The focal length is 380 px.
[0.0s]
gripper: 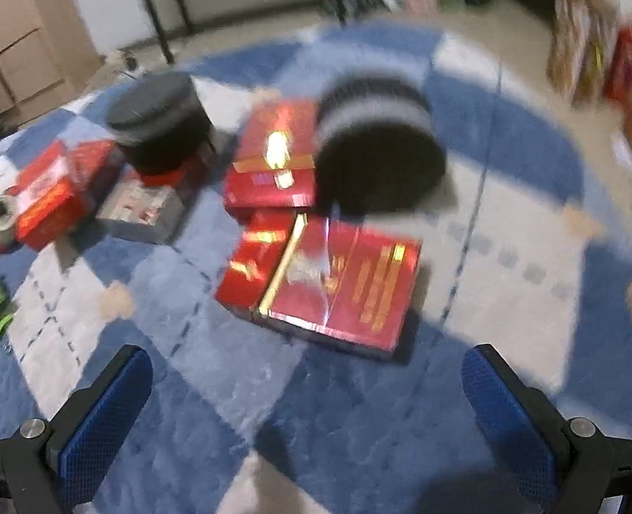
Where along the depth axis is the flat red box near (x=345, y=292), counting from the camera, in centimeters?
19.9
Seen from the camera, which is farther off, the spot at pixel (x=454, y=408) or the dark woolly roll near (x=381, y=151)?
dark woolly roll near (x=381, y=151)
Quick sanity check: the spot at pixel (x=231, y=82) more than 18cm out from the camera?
yes
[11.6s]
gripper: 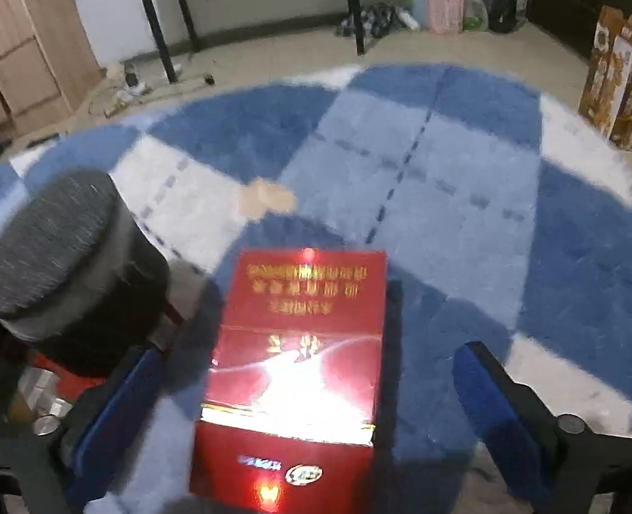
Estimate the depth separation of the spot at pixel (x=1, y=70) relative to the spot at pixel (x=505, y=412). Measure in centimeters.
115.9
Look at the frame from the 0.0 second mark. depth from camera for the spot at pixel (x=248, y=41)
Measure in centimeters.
167.3
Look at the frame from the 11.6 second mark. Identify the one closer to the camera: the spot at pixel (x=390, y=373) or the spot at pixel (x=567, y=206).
spot at pixel (x=390, y=373)
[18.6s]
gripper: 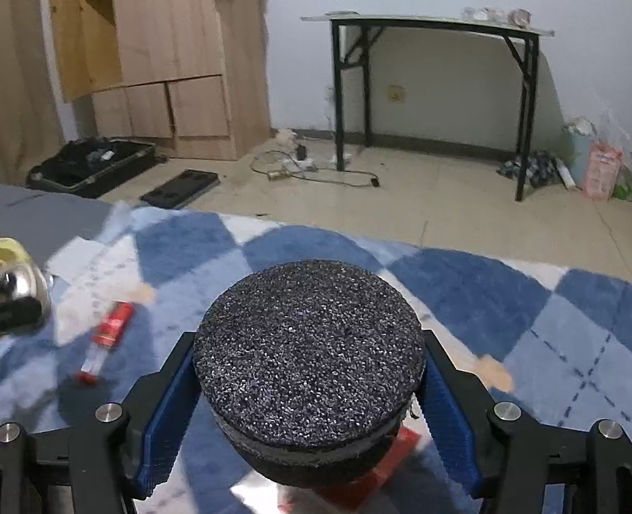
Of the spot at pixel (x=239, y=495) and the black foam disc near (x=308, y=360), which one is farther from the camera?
spot at pixel (x=239, y=495)
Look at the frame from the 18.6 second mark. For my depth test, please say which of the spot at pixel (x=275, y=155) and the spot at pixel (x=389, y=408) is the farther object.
spot at pixel (x=275, y=155)
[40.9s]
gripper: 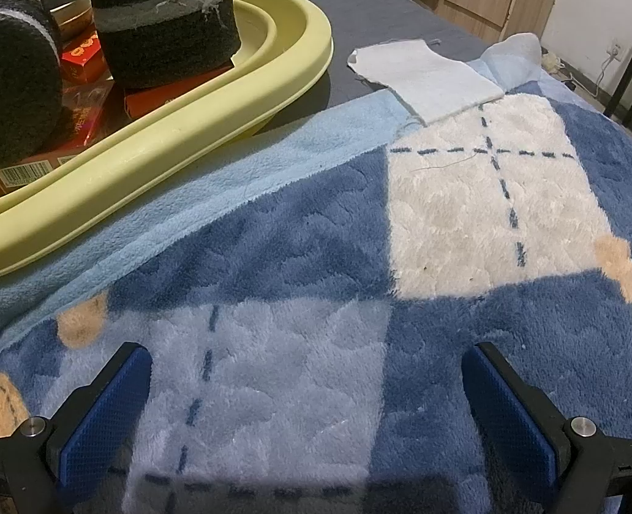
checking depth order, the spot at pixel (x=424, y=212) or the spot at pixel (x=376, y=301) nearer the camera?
spot at pixel (x=376, y=301)
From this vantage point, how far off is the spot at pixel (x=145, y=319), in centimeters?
11.2
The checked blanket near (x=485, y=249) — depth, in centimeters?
12.9
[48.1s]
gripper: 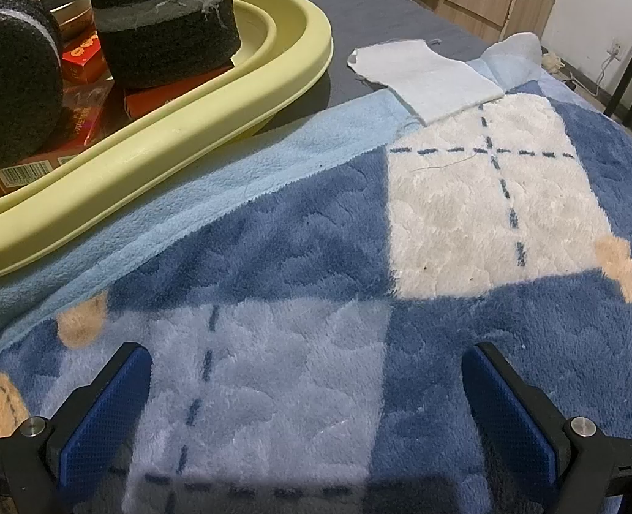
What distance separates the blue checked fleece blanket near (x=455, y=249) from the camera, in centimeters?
12.9
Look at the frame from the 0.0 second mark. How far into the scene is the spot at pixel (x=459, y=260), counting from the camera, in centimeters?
23.1
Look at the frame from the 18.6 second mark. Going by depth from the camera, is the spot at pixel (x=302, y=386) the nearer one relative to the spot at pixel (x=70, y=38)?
yes
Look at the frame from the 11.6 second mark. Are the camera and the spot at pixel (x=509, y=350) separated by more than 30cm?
no
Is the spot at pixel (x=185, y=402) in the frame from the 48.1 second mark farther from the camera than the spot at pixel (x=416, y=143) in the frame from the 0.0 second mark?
no
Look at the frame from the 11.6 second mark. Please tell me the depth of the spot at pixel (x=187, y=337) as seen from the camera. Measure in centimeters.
19.2
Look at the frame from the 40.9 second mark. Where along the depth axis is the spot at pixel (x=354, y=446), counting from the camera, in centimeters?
9.3
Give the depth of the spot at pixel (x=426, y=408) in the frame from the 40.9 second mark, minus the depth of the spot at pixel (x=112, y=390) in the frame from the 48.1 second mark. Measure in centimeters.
2.1
